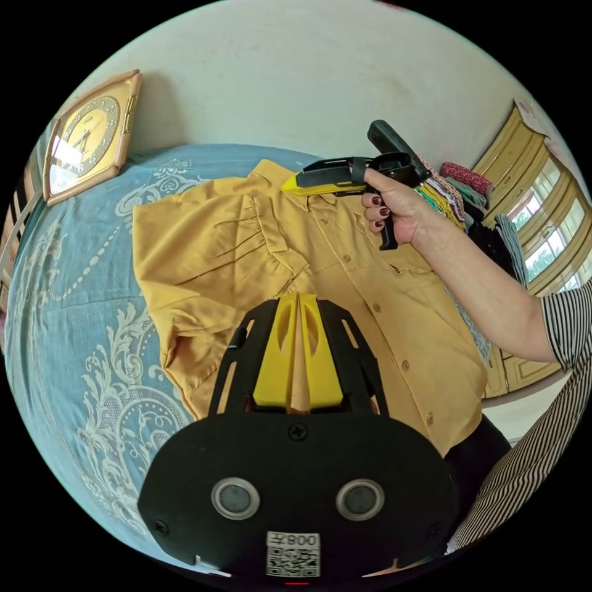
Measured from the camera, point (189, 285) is 26 centimetres away.
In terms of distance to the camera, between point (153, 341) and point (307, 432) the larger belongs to point (153, 341).
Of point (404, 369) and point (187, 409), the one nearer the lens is point (187, 409).
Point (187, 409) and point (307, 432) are 24 centimetres apart.
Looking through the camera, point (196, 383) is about 20 centimetres away.
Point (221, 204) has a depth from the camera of 35 centimetres.
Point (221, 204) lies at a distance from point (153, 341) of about 33 centimetres.
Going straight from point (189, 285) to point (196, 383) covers 16 centimetres.
